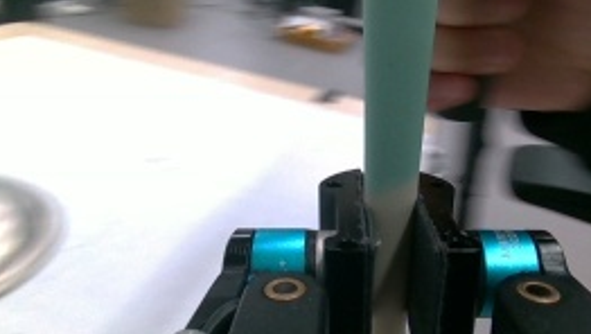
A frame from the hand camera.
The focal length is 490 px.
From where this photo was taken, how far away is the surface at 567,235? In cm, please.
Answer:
38.2 cm
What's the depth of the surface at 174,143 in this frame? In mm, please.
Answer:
432 mm
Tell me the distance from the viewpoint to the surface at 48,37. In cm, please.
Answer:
62.8 cm
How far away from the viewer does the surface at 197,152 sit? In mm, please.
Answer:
423 mm
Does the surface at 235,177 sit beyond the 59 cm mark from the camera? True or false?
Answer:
False
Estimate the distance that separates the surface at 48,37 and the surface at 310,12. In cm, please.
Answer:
269.4 cm
